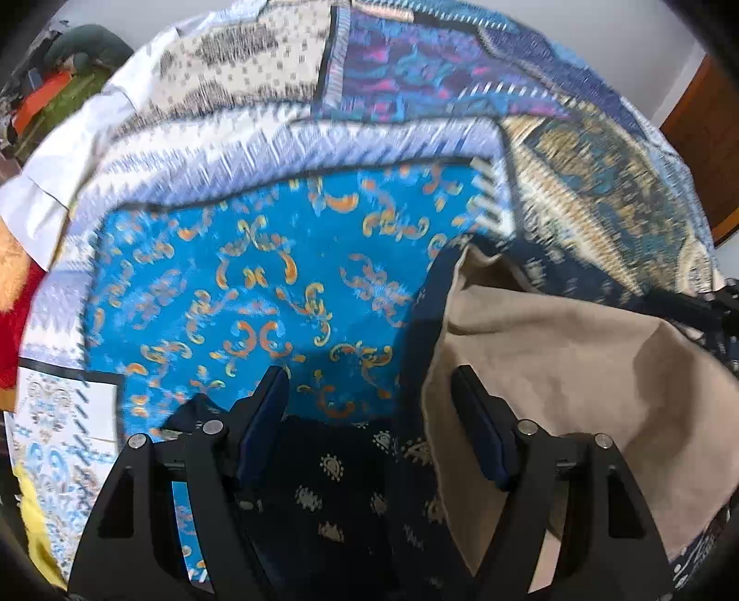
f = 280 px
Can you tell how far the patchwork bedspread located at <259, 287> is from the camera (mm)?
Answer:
about 142 millimetres
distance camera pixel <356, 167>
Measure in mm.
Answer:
about 134 millimetres
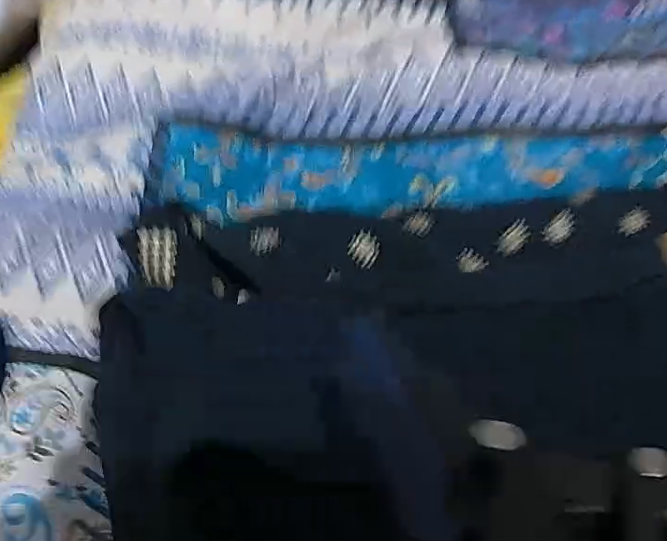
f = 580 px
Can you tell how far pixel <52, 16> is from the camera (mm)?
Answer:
about 282 millimetres
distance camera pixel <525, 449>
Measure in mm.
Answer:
about 87 millimetres
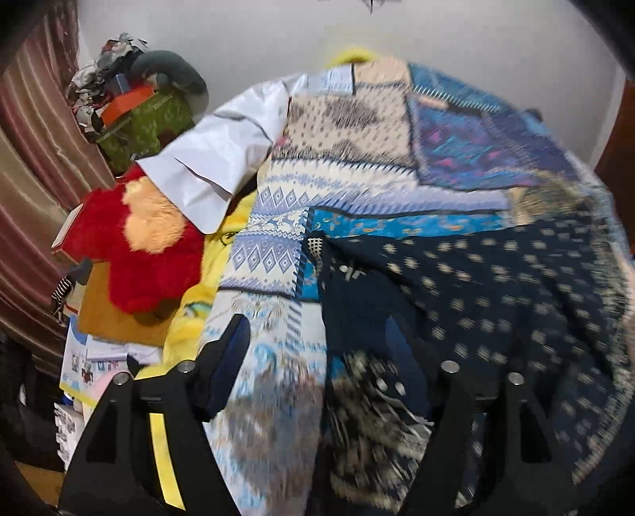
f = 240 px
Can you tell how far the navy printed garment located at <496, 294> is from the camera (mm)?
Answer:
about 212 millimetres
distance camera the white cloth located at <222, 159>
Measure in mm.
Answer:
about 375 millimetres
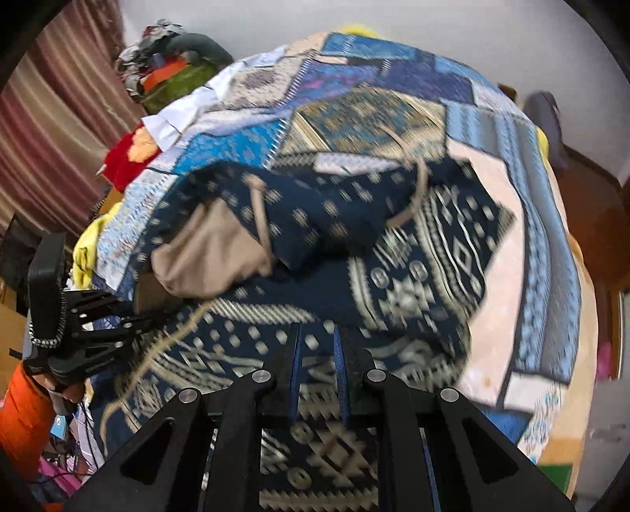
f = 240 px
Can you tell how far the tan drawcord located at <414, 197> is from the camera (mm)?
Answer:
about 199 millimetres
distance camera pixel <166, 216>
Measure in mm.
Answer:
about 206 millimetres
